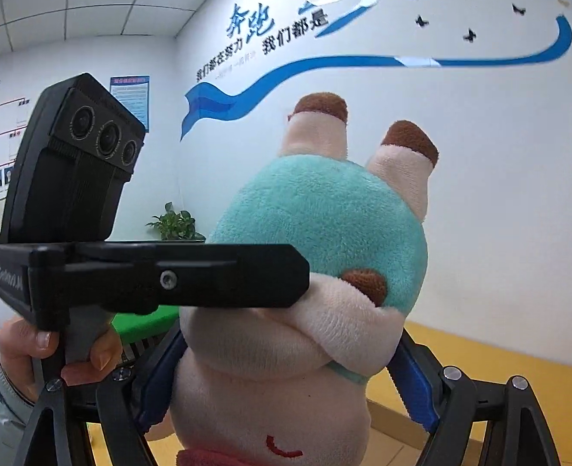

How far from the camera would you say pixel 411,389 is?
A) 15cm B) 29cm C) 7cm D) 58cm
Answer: C
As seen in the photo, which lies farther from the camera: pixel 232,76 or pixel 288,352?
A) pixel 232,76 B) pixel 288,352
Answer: A
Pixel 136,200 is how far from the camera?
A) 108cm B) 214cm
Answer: B
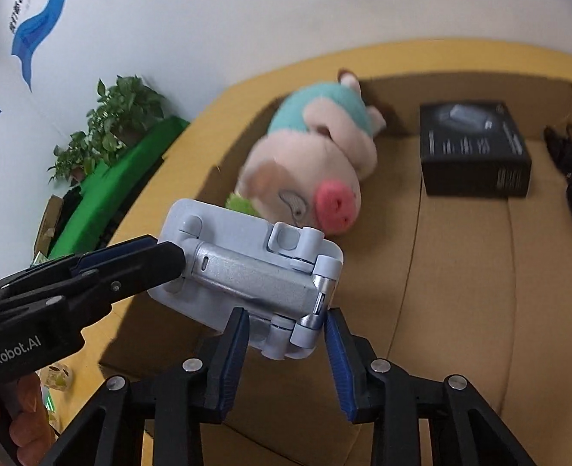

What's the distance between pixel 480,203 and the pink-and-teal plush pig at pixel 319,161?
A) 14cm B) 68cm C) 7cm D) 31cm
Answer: A
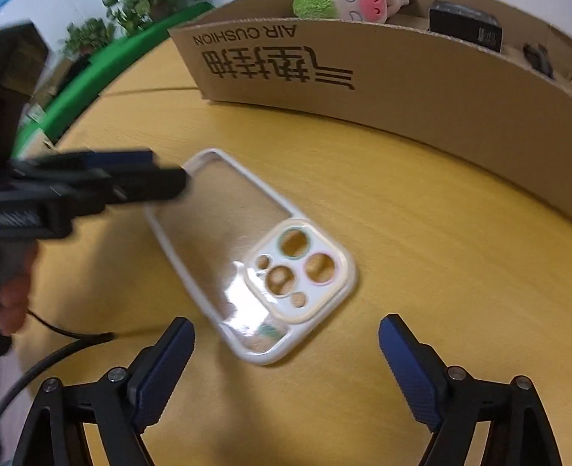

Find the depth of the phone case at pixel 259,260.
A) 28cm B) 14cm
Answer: B
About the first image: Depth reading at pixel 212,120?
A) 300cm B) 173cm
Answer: B
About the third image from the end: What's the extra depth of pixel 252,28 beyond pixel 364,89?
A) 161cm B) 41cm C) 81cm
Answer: B
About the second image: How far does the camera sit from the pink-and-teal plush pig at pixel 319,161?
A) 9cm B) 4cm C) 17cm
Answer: C
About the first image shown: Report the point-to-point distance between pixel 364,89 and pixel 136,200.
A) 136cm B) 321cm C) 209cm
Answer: C
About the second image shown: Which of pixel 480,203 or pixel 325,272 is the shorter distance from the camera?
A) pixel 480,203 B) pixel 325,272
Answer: B
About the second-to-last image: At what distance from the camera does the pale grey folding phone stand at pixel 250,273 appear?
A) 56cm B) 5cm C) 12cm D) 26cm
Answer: C
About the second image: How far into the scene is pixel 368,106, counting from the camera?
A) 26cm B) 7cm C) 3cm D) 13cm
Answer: A
